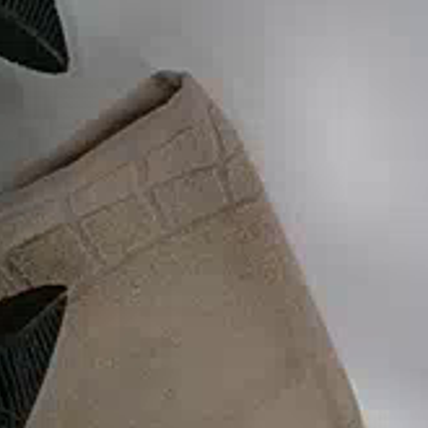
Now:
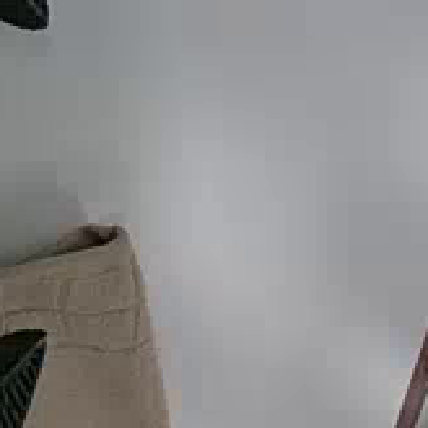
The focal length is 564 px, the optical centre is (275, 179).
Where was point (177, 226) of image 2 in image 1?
[305, 28]
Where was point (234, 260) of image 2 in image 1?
[381, 74]
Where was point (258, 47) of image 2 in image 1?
out of view
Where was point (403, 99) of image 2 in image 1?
out of view
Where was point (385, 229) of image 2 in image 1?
out of view
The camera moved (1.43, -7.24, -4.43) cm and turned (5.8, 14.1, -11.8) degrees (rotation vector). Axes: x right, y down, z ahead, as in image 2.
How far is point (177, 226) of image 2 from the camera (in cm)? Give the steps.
Match in image 1: (305, 28)
Lens distortion: small
Corrected for the turn = (305, 28) rotated by (-5.8, -14.1, 11.8) degrees = (191, 81)
Shift in y = 81 - 226 = -145 px
Pixels from centre = 81 - 179 = -98 px
Depth = (focal length * move down - pixels from centre * move ahead) / shift = (564 * (-7.24) - (-98) * (-4.43)) / (-145) = (-4083.36 - 434.14) / (-145) = -4517.5 / (-145) = 31.2 cm
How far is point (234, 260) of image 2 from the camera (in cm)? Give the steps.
Match in image 1: (381, 74)
Lens distortion: small
Corrected for the turn = (381, 74) rotated by (-5.8, -14.1, 11.8) degrees = (254, 142)
Shift in y = 142 - 260 = -118 px
Pixels from centre = 142 - 179 = -37 px
Depth = (focal length * move down - pixels from centre * move ahead) / shift = (564 * (-7.24) - (-37) * (-4.43)) / (-118) = (-4083.36 - 163.91) / (-118) = -4247.27 / (-118) = 36.0 cm
